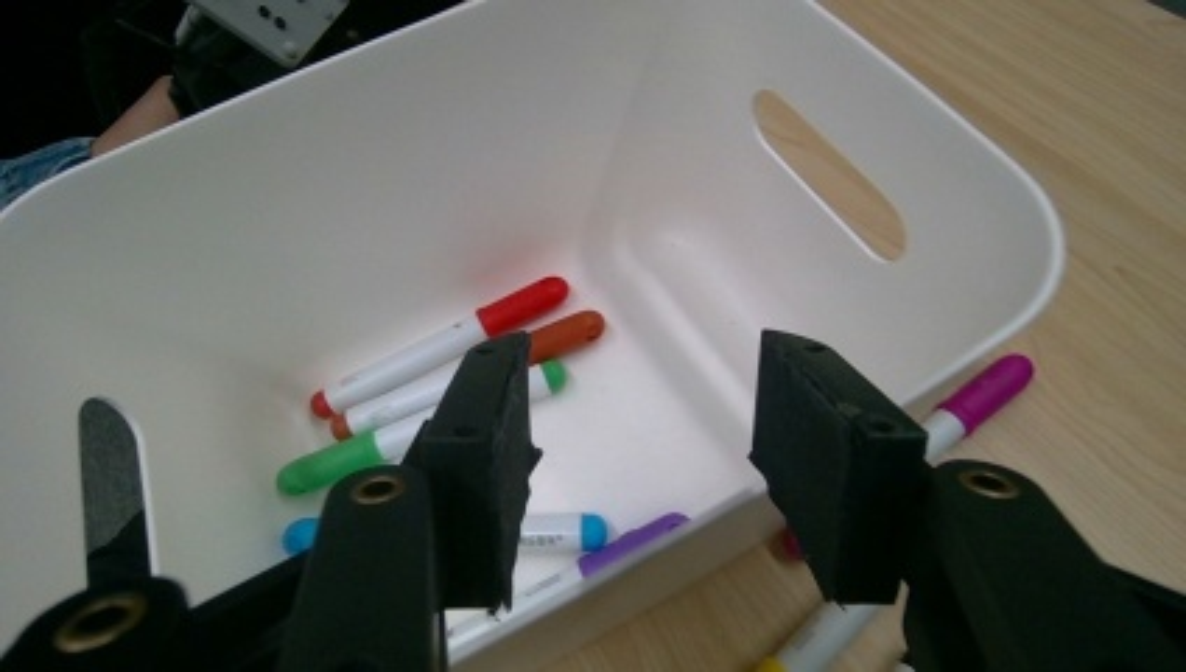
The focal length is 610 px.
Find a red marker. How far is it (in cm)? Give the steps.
Location: (521, 306)
Edges: (313, 410), (566, 284)
Span in the image = sqrt((566 - 313)**2 + (410 - 284)**2) = 283 px
Real span ~ 13.3 cm
Depth = focal length * real span / span in the image = 610 * 13.3 / 283 = 28.7 cm
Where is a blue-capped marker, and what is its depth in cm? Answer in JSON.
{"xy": [555, 533], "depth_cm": 24.9}
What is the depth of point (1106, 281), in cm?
28.8
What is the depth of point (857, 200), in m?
0.326
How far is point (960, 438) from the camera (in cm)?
25.2
